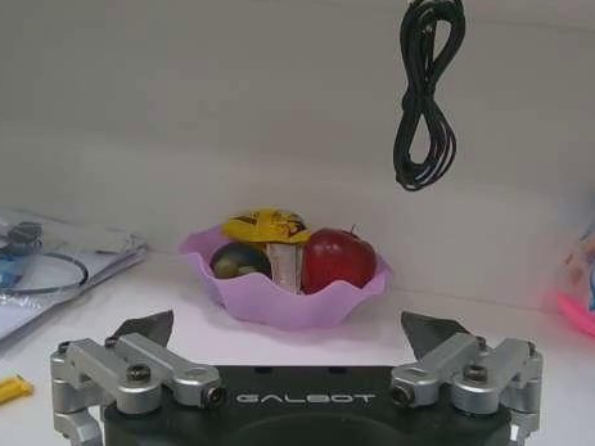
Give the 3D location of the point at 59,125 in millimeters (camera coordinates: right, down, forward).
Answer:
(-307, -126, 627)

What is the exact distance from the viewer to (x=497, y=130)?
597 mm

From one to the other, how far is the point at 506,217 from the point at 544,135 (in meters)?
0.103

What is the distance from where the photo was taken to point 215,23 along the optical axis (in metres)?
0.586

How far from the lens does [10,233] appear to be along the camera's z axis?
52.9 cm

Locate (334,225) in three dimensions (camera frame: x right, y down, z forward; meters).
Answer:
(0.046, 0.003, 0.633)

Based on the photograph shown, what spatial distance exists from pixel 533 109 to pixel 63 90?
22.41 inches

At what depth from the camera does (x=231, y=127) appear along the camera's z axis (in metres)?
0.613

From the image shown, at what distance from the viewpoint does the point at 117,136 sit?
0.625 metres

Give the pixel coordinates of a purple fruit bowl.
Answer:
[284,280]

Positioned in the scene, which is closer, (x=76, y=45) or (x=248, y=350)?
(x=248, y=350)

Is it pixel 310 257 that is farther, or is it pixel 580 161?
pixel 580 161

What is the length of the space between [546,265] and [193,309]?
42.5 centimetres

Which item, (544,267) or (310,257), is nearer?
(310,257)

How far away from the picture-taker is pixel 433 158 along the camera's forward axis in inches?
15.32

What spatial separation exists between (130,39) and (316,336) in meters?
0.415

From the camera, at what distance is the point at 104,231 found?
0.632 meters

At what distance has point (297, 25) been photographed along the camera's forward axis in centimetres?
58.2
